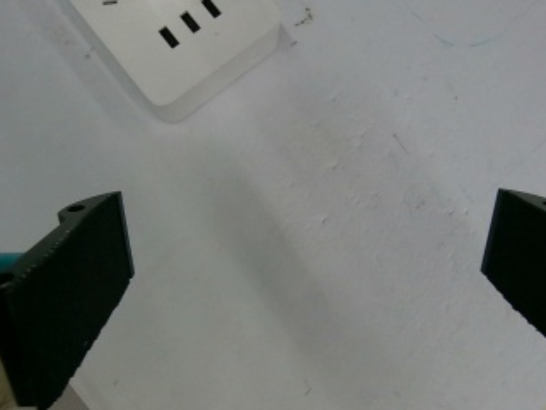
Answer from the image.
Can you tell how far the spot at pixel (x=340, y=183) is from the camera (centimetres)? No need to be exact.
About 22 cm.
Tell me which of the spot at pixel (x=162, y=380) and the spot at pixel (x=43, y=306) sits nearer to the lens.
The spot at pixel (x=43, y=306).
In this picture, how far from the camera is the spot at pixel (x=103, y=76) (centimetres)? No need to be exact.
About 22 cm.
Camera distance of the spot at pixel (x=55, y=185) (centimetres)? No need to be exact.
About 21 cm.
Give me the range from the camera to the spot at pixel (x=512, y=363). (in centimetres) No need to be exact.
About 22 cm.
Length of the straight line joining the spot at pixel (x=103, y=76) and the spot at pixel (x=340, y=183) (centimetres)? No need to be exact.
About 15 cm.
Tell me how far into the scene the spot at pixel (x=311, y=76) sits, measured from the camera. (in centimetres) No need to be exact.
About 23 cm.
